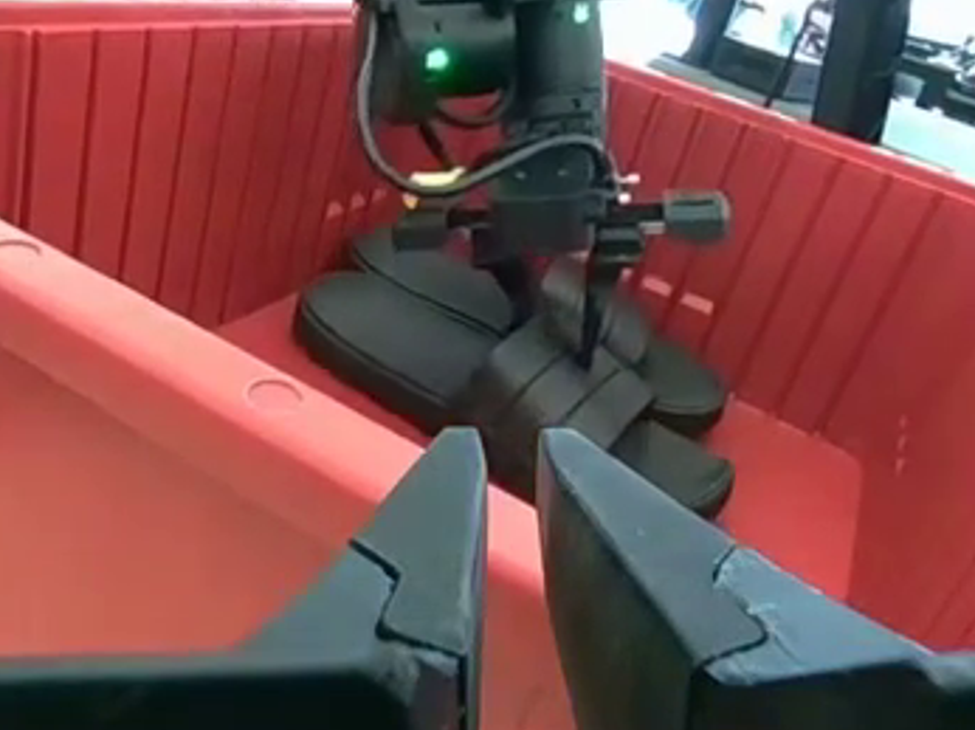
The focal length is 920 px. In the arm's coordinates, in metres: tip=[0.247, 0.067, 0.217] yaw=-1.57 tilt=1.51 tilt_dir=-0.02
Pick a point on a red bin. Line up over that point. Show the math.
Red bin: pixel (21, 193)
Spot straight below the gripper: (461, 593)
Gap right in the picture ≈ -0.165 m
Gap up in the picture ≈ 0.287 m
Picture right, in the arm's axes = (cos(yaw), sin(yaw)) = (cos(-1.57), sin(-1.57)) = (0.001, -1.000)
Picture up, in the arm's axes = (-sin(yaw), cos(yaw)) = (1.000, 0.001)
Move = gap right × picture right + gap up × picture up = -0.165 × (0.001, -1.000) + 0.287 × (1.000, 0.001) = (0.287, 0.165) m
Target = tip + move = (0.247, 0.067) + (0.287, 0.165) = (0.534, 0.232) m
Distance to move = √(0.287² + 0.165²) = 0.331 m
Lined up to begin with (within 0.02 m)? 0.331 ≥ 0.02, so no
